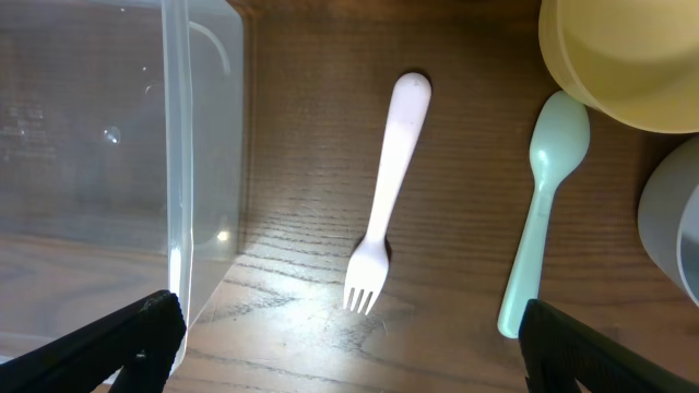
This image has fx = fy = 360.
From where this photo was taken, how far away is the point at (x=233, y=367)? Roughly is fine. ~26 cm
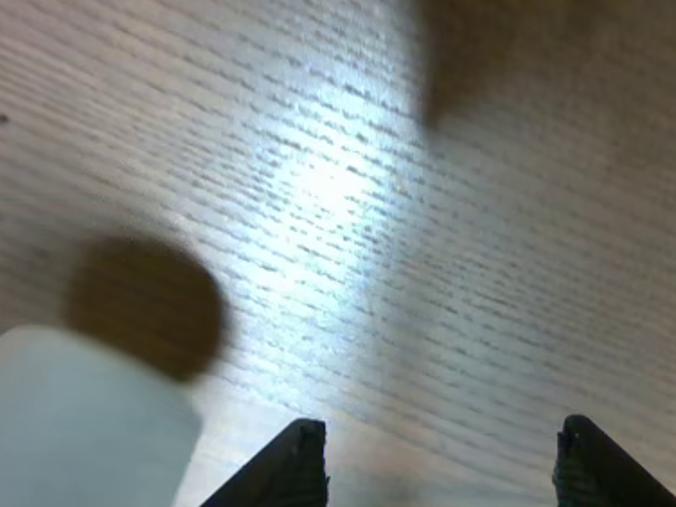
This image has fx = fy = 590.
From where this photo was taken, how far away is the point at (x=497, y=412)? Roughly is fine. ~18 cm
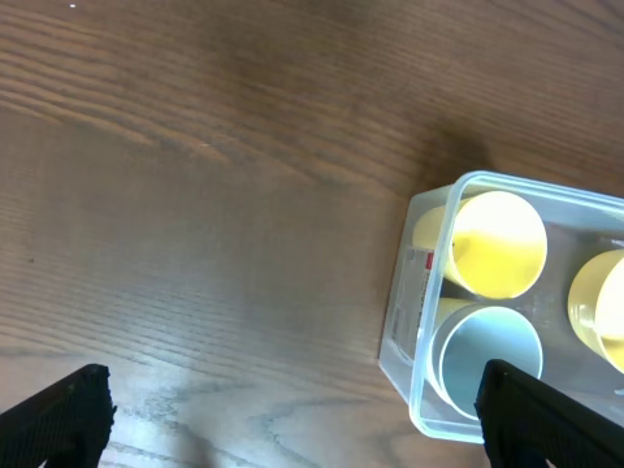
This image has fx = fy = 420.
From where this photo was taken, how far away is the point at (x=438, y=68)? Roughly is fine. ~39 cm
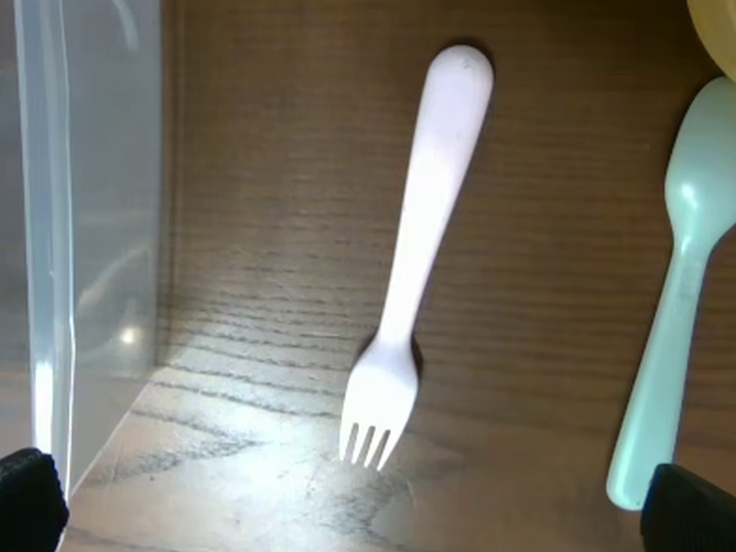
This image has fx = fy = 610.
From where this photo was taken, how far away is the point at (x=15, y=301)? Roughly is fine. ~23 cm
